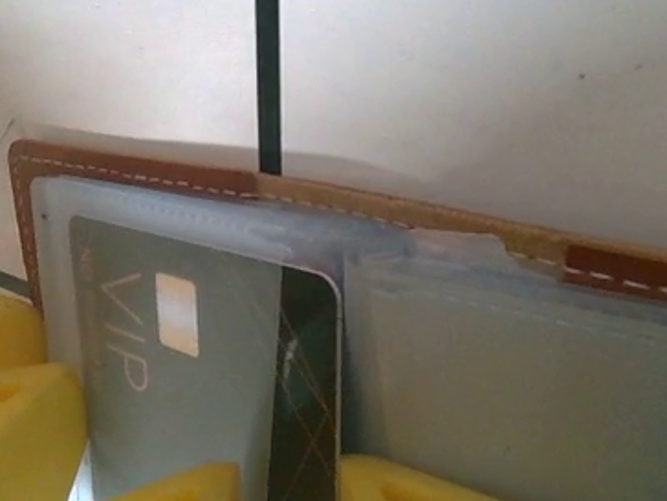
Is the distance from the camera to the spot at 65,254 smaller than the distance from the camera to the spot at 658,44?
No
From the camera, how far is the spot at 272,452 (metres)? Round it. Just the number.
0.10
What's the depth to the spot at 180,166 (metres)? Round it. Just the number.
0.11
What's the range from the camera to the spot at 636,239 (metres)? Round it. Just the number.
0.07
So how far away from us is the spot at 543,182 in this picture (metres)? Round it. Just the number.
0.08
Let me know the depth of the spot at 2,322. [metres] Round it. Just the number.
0.13
